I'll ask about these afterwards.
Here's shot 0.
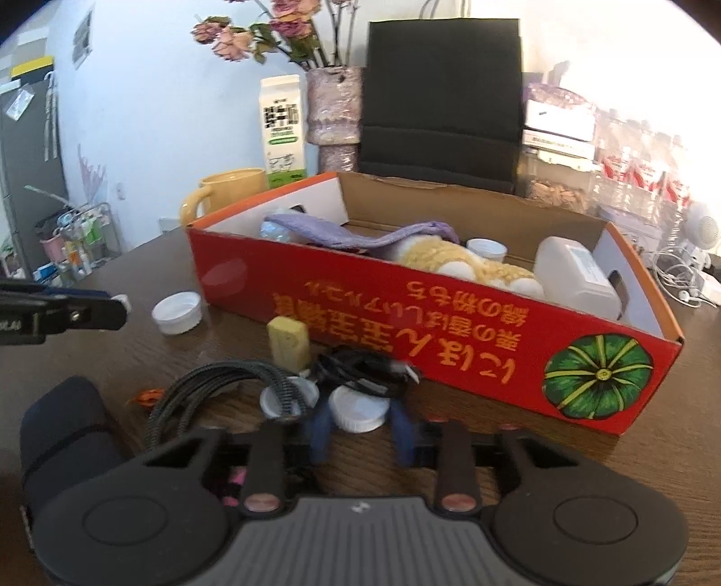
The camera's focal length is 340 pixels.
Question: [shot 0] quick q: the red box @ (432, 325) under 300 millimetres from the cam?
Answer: Yes.

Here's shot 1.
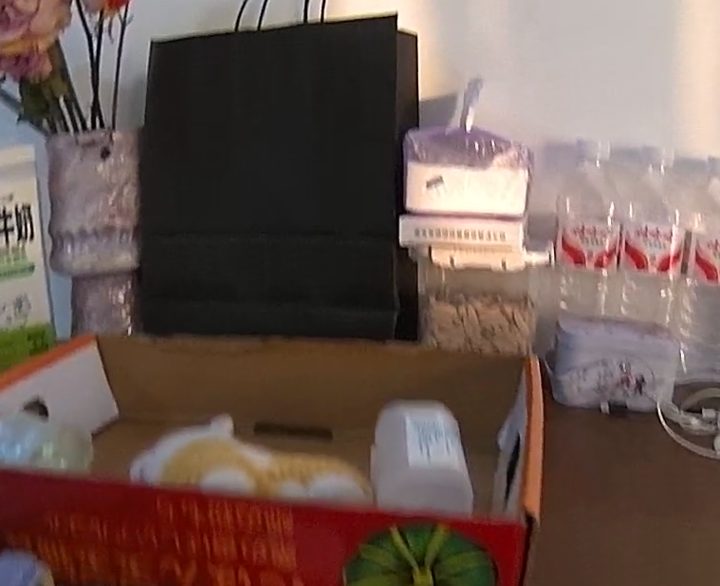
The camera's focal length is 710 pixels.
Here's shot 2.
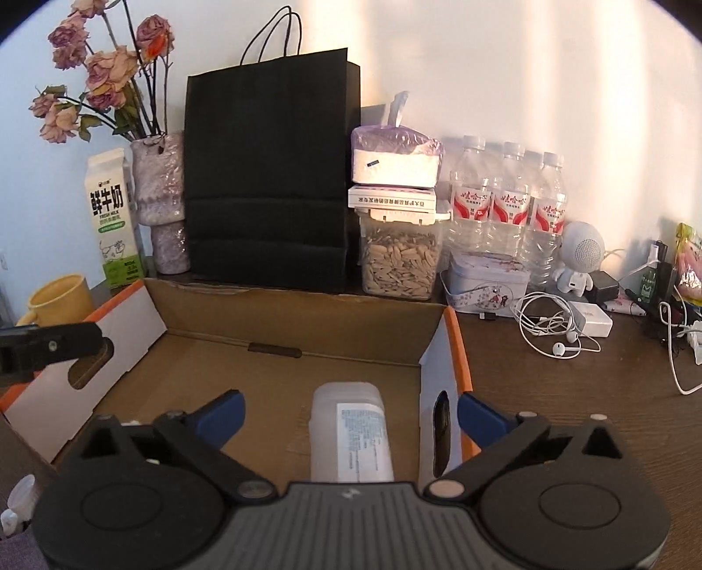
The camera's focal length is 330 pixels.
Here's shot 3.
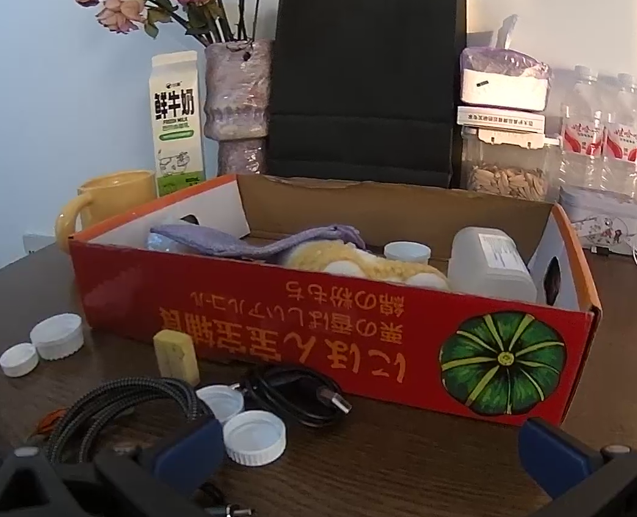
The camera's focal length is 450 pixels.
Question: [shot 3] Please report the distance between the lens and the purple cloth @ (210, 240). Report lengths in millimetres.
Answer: 288

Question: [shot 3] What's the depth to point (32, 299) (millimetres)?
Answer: 376

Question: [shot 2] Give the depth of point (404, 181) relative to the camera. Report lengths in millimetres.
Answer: 348

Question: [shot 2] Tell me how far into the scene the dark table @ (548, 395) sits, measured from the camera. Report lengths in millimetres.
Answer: 277

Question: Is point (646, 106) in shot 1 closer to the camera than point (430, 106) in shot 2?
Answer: No.

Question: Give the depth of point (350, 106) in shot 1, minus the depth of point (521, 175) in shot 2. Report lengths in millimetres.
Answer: 199

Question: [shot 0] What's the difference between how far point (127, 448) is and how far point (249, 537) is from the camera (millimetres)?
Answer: 99

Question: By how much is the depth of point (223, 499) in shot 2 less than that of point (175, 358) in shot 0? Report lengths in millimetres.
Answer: 159

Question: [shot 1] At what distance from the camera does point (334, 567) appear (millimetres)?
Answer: 255

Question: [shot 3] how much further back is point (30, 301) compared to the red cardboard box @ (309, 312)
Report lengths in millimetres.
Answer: 148

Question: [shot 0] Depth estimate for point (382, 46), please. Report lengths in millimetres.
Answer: 400

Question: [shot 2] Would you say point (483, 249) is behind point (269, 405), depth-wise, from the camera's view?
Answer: Yes.

